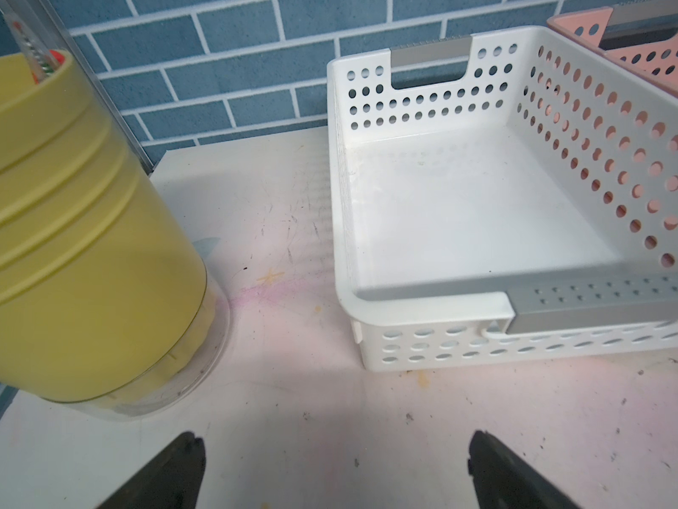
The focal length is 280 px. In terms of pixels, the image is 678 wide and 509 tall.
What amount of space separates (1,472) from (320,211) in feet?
0.91

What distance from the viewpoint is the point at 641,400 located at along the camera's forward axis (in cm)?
15.2

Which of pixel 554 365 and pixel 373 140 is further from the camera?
pixel 373 140

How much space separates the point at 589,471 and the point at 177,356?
0.22m

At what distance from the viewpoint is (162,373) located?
0.16 m

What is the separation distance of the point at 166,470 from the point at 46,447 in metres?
0.18

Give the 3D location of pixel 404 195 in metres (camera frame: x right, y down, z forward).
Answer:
(0.063, -0.052, 0.280)

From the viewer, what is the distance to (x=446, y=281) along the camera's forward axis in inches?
8.32

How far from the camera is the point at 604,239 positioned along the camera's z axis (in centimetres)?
21.7

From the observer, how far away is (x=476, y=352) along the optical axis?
0.14 metres

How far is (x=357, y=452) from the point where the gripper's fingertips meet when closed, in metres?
0.07

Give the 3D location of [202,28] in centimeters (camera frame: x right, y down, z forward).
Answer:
(-15.8, -24.3, 34.3)

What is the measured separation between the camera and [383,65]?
1.008 feet

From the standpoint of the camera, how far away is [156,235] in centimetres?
14.0

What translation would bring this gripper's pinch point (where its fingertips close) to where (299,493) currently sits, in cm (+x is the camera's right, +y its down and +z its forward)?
(-2.0, 6.0, 4.9)

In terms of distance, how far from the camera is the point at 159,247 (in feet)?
0.46

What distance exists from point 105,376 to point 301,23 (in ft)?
1.23

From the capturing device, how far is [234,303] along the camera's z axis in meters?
0.23

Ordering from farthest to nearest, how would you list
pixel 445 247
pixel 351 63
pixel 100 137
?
1. pixel 351 63
2. pixel 445 247
3. pixel 100 137

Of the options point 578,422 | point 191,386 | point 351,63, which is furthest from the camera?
point 351,63

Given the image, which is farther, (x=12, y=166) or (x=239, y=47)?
(x=239, y=47)

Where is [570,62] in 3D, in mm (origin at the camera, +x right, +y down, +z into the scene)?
(198, -152, 255)

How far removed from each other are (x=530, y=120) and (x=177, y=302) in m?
0.35

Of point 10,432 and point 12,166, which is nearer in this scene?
point 12,166

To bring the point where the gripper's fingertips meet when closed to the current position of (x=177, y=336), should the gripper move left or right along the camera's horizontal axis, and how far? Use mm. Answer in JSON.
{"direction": "left", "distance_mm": 89}

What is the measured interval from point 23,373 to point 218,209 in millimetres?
216

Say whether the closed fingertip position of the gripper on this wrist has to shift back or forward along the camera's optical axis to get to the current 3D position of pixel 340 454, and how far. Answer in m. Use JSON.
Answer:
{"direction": "forward", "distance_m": 0.059}
